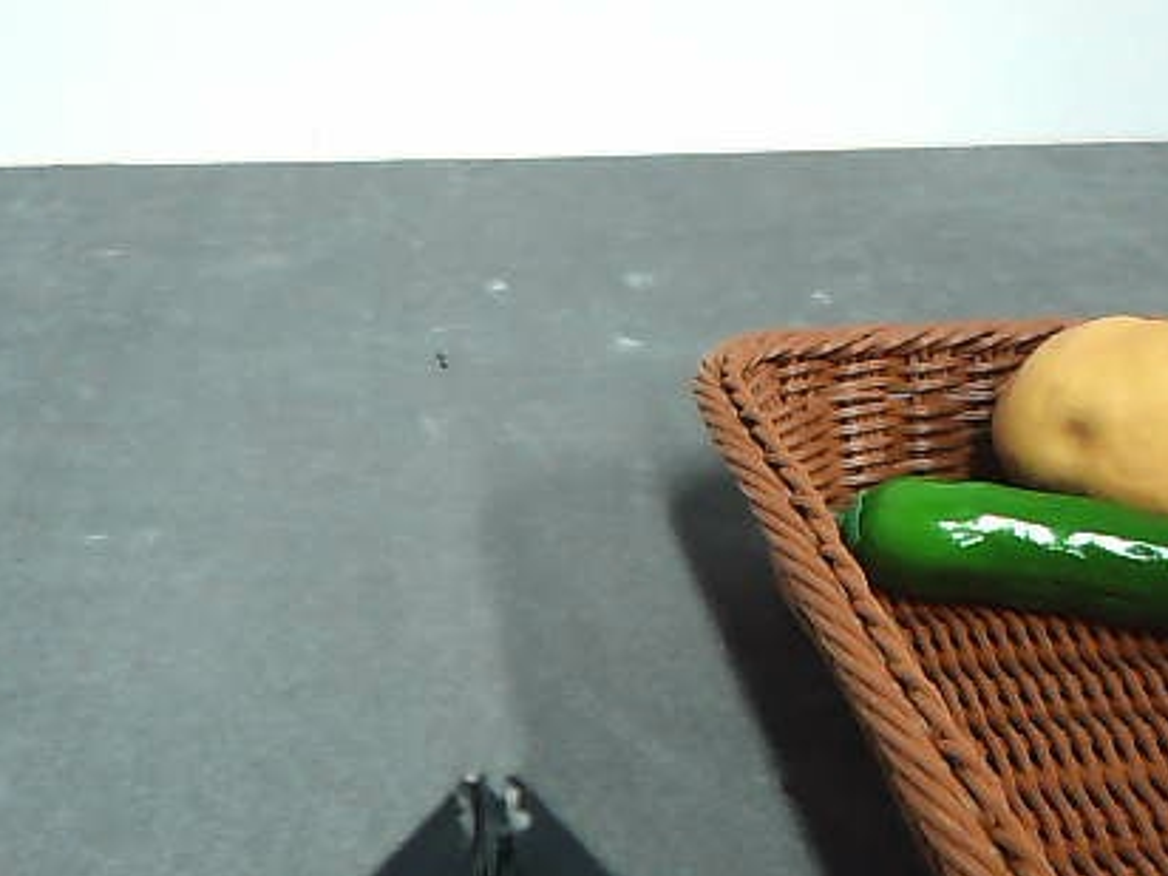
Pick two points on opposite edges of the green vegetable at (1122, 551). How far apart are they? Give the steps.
Real size ≈ 2.8 cm
Endpoints: (1107, 619), (1133, 509)
Apparent size = √((1133 - 1107)² + (619 - 509)²) = 113 px
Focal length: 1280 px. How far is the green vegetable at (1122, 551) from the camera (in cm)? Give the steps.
Depth = focal length · real size / apparent size = 1280 · 2.8 / 113 = 31.7 cm
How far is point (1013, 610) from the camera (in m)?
0.341
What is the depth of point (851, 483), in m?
0.380
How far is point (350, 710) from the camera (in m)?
0.327
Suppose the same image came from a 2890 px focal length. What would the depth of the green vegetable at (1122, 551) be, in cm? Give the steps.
Depth = focal length · real size / apparent size = 2890 · 2.8 / 113 = 71.6 cm
